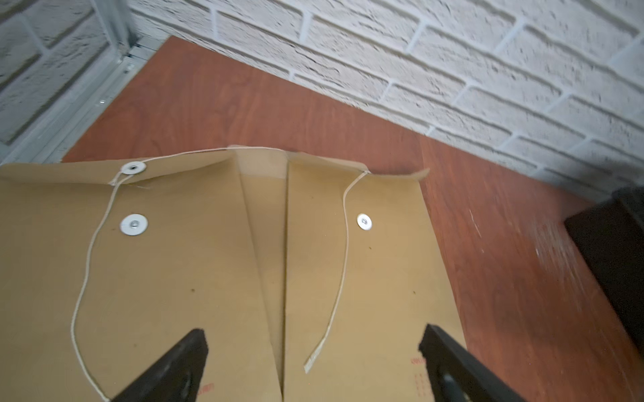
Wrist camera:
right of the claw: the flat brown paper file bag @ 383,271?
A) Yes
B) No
A)
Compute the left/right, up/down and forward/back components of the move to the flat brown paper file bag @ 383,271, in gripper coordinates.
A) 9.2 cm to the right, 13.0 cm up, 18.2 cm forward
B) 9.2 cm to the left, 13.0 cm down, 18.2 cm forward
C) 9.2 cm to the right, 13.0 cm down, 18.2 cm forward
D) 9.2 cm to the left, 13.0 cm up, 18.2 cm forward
C)
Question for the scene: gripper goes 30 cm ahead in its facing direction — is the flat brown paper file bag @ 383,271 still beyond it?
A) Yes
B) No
B)
